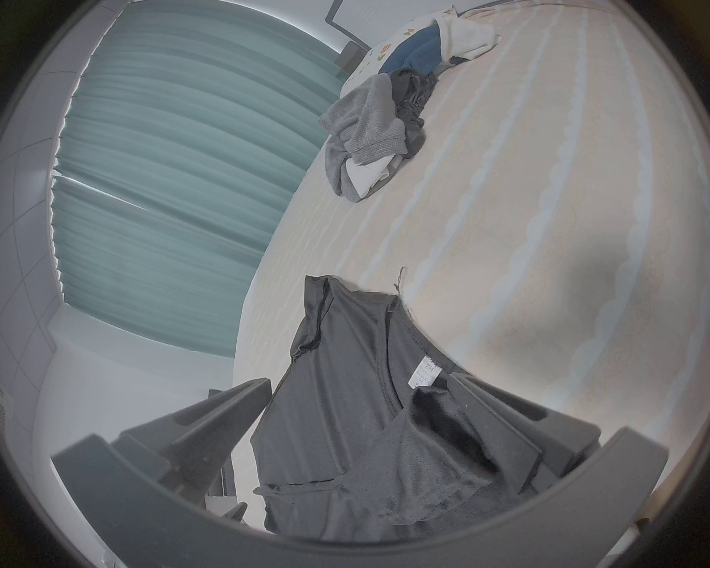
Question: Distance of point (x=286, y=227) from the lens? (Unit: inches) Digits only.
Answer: 37.4

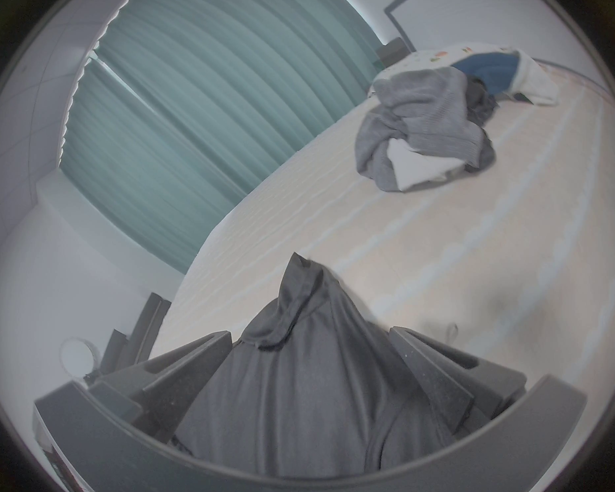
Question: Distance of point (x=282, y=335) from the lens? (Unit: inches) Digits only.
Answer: 7.7

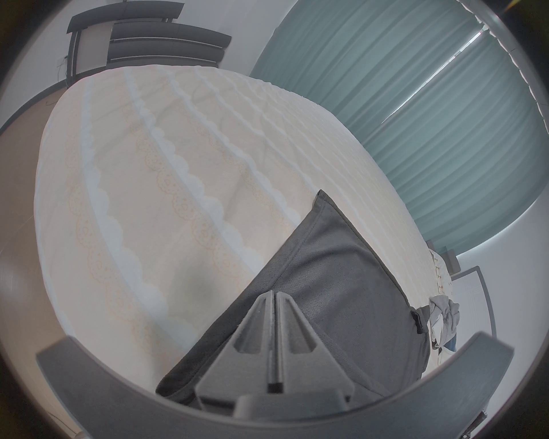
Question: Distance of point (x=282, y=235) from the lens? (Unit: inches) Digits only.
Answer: 6.1

